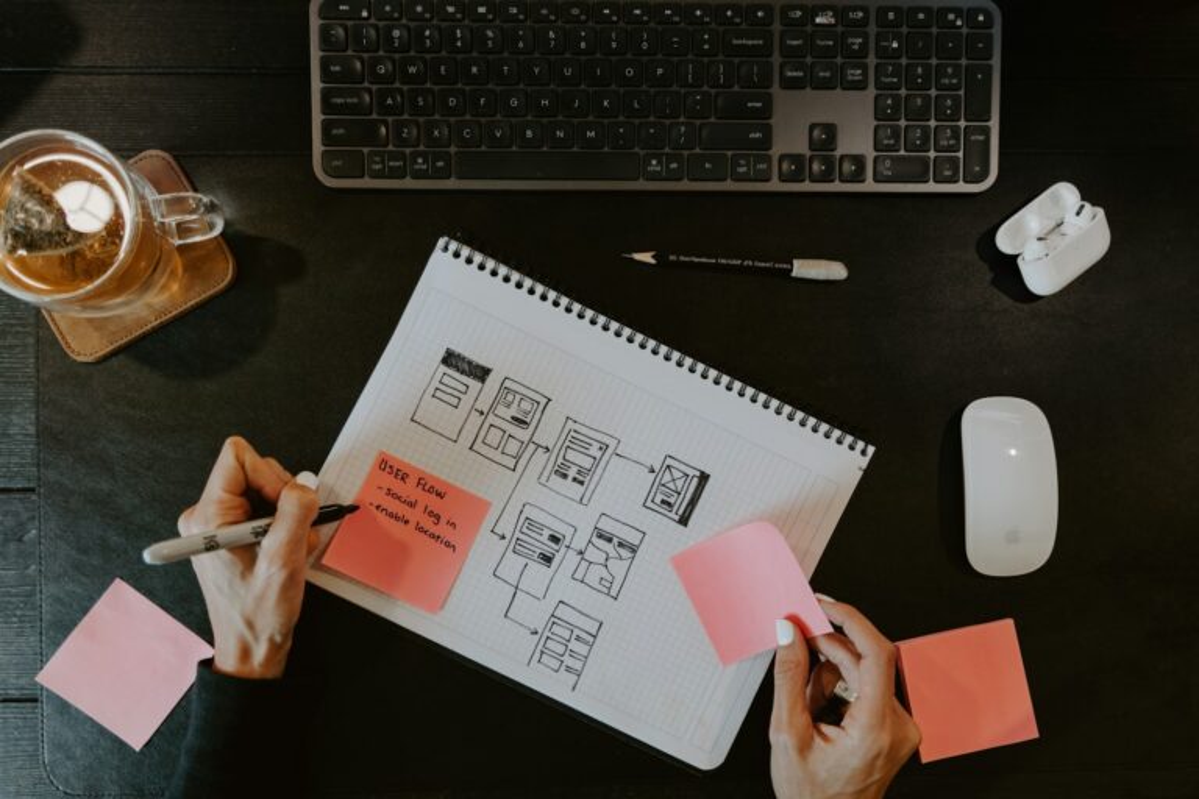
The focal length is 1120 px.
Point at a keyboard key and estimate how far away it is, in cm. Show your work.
Pixel: (547, 166)
Edge pixels: (455, 164), (640, 167)
Span in the image = √((640 − 455)² + (167 − 164)²) = 185 px
Actual span ≈ 11.4 cm
Depth = focal length × actual span / span in the image = 1120 × 11.4 / 185 = 69.0 cm
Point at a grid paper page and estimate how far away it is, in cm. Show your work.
Pixel: (581, 498)
Edge pixels: (403, 316), (759, 681)
Span in the image = √((759 − 403)² + (681 − 316)²) = 510 px
Actual span ≈ 31.7 cm
Depth = focal length × actual span / span in the image = 1120 × 31.7 / 510 = 69.6 cm
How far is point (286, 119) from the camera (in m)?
0.695
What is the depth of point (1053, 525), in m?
0.694
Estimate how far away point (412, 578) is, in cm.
68.9
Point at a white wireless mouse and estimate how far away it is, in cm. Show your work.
Pixel: (1009, 486)
Edge pixels: (1004, 397), (1012, 576)
Span in the image = √((1012 − 1004)² + (576 − 397)²) = 179 px
Actual span ≈ 11.1 cm
Depth = focal length × actual span / span in the image = 1120 × 11.1 / 179 = 69.5 cm
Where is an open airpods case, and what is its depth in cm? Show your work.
Pixel: (1054, 237)
Edge pixels: (1020, 266), (1101, 208)
Span in the image = √((1101 − 1020)² + (266 − 208)²) = 100 px
Actual span ≈ 6.1 cm
Depth = focal length × actual span / span in the image = 1120 × 6.1 / 100 = 68.3 cm
